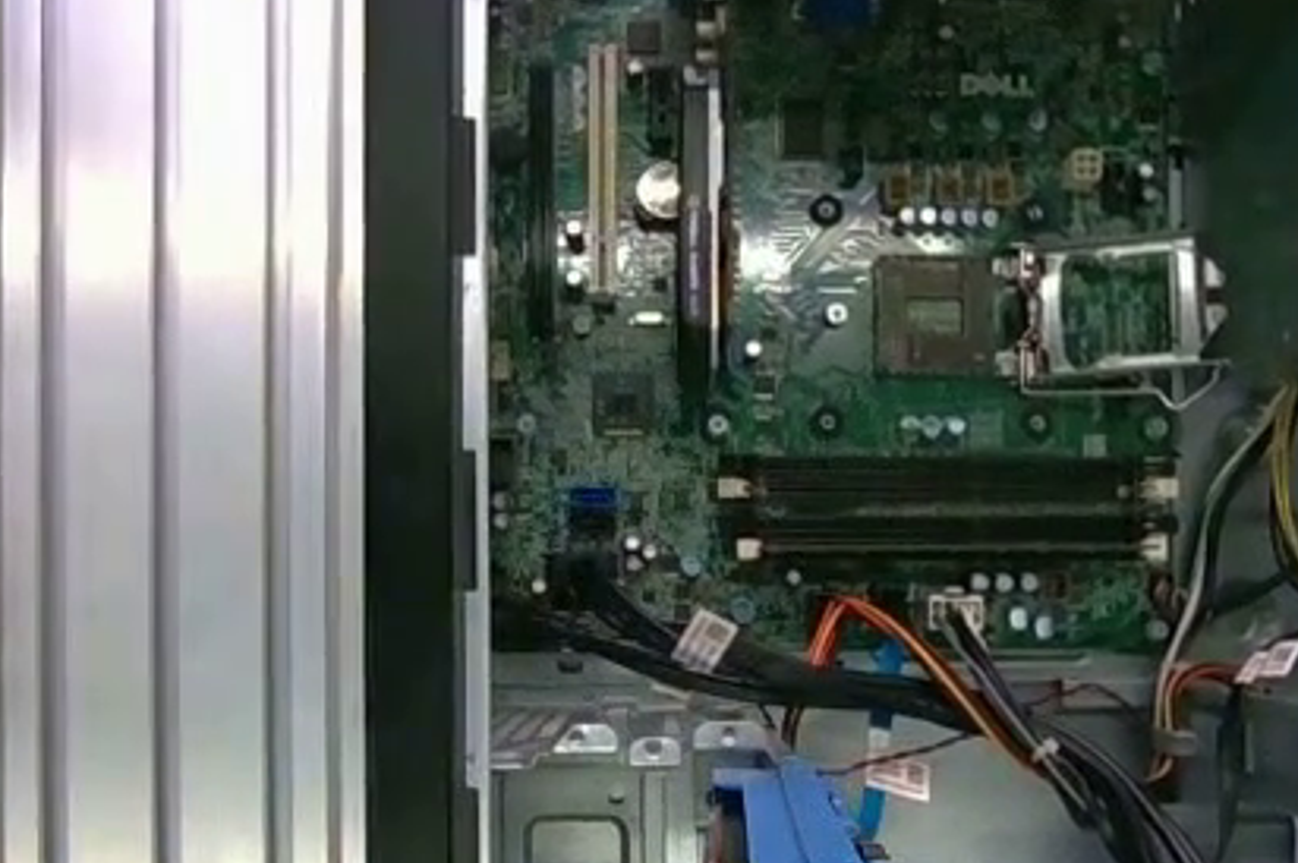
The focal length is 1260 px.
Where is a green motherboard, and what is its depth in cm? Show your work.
Pixel: (918, 149)
Edge pixels: (819, 595), (840, 25)
Size in pixels = √((840 - 819)² + (595 - 25)²) = 570 px
True size ≈ 20.3 cm
Depth = focal length × true size / size in pixels = 1260 × 20.3 / 570 = 44.9 cm
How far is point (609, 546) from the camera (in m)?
0.437
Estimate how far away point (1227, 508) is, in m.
0.455
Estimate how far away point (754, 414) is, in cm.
44.1
